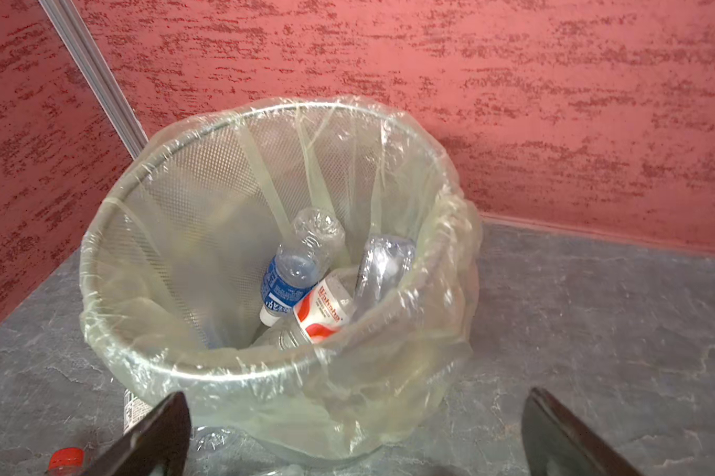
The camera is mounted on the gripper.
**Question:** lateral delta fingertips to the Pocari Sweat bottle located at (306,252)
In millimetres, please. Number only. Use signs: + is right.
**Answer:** -49

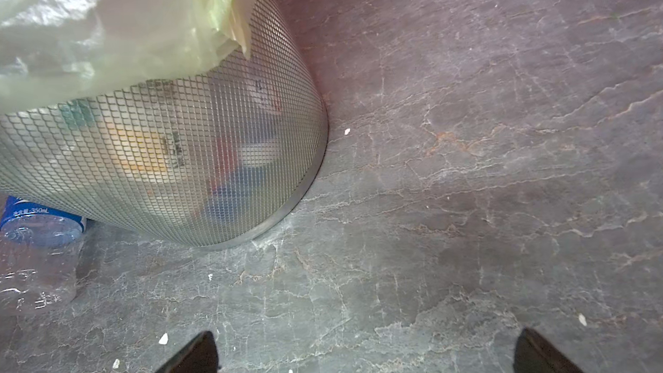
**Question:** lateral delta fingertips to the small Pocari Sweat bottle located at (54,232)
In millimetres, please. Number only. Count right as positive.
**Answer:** -323

